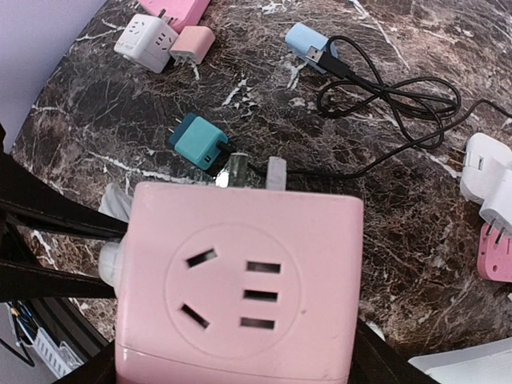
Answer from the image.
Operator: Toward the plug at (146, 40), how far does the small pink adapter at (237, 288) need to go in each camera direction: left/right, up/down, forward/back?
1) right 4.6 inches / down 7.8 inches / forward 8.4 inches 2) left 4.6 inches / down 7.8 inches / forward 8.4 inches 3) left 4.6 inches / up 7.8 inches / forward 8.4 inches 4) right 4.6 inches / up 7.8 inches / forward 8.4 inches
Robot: 3
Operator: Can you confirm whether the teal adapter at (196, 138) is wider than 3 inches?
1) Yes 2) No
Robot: 2
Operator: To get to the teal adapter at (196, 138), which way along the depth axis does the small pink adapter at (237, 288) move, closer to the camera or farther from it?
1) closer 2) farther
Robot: 2
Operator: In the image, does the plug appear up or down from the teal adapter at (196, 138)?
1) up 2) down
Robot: 1
